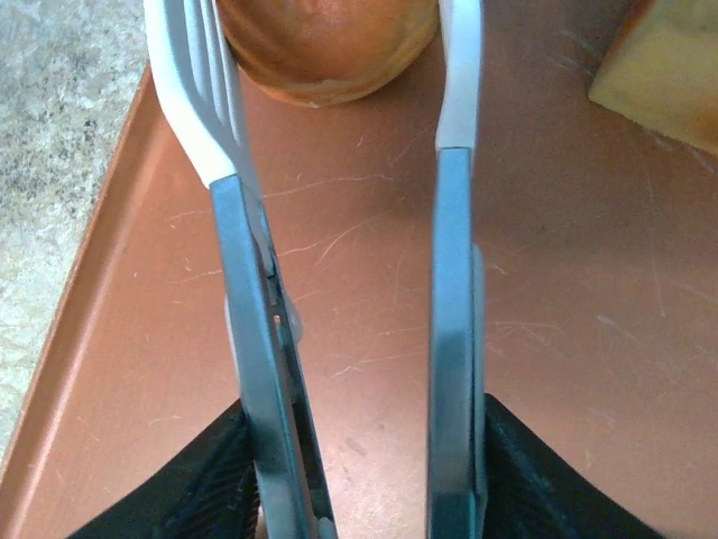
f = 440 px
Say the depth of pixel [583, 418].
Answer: 15.5 cm
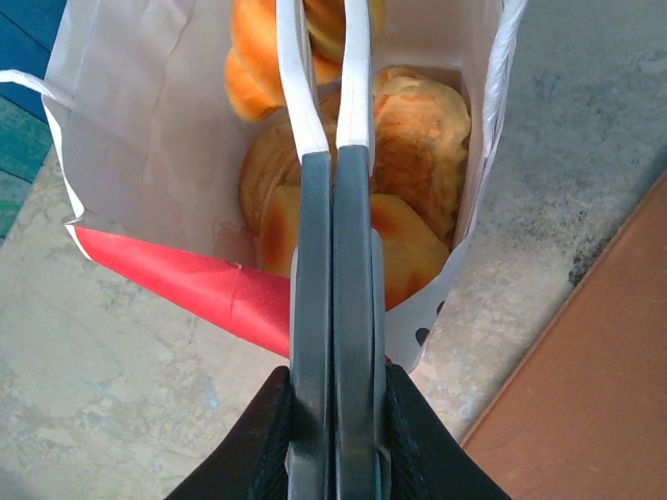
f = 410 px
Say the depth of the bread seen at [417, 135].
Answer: 24.4 cm
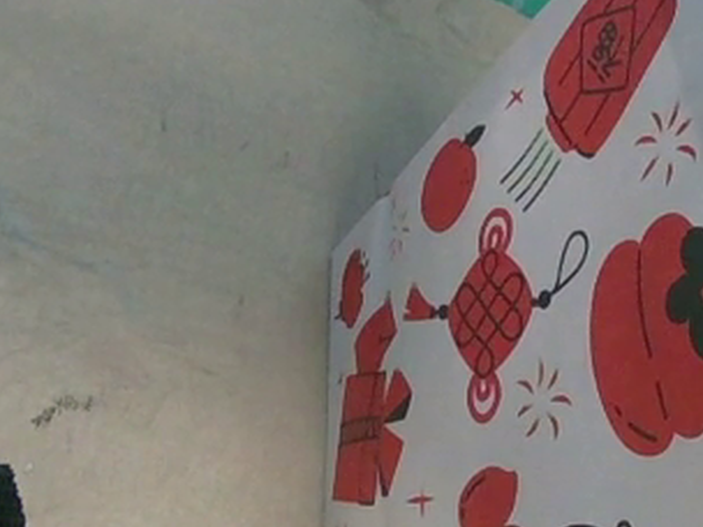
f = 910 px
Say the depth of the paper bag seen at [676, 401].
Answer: 20.3 cm
